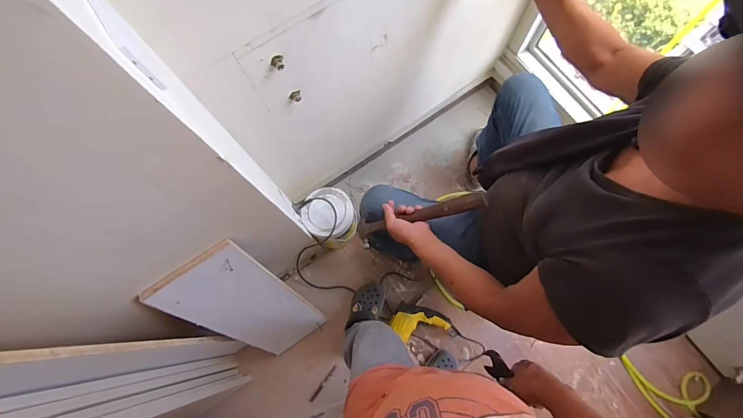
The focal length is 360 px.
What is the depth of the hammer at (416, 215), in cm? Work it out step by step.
Opposite edges: (360, 234), (485, 198)
True size across the view ≈ 30.7 cm
Size in the image = √((485 - 360)² + (234 - 198)²) = 130 px
Depth = focal length × true size / size in the image = 360 × 30.7 / 130 = 85.0 cm
